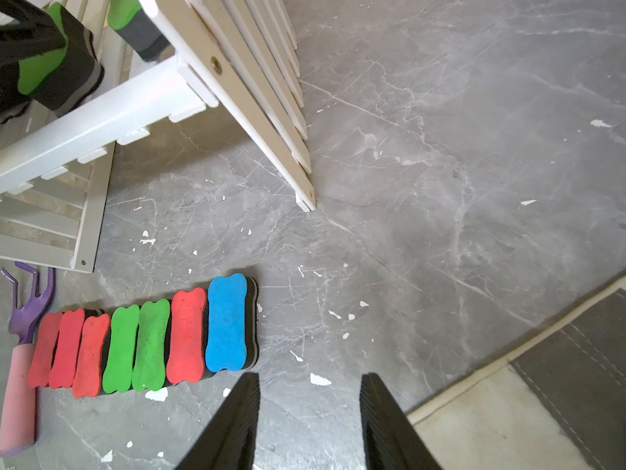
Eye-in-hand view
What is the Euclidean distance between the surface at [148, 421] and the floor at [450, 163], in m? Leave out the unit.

0.331

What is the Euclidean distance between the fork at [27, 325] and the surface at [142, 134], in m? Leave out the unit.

0.352

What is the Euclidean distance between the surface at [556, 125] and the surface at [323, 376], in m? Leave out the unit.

0.240

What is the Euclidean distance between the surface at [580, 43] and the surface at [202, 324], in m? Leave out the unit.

0.360

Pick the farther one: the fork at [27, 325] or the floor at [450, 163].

fork

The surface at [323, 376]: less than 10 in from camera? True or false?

true

